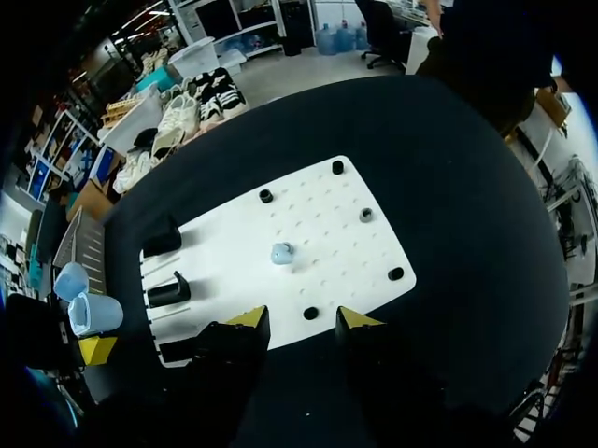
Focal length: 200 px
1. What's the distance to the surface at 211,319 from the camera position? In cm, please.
16.8 cm
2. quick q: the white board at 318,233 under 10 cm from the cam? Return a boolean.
False
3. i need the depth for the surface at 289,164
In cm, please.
22.3 cm
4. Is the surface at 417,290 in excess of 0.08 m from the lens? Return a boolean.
True
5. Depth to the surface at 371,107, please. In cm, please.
24.6 cm
